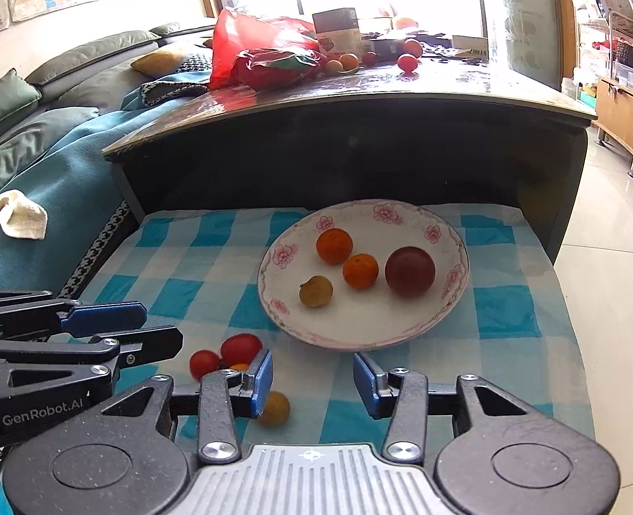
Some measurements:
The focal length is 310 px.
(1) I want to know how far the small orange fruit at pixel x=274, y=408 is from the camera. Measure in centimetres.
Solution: 19.4
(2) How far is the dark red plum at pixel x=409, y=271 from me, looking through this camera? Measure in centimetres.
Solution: 24.0
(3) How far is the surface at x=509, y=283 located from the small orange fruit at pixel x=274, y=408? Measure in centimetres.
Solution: 22.5
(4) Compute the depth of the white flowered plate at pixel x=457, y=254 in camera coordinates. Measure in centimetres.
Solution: 24.9
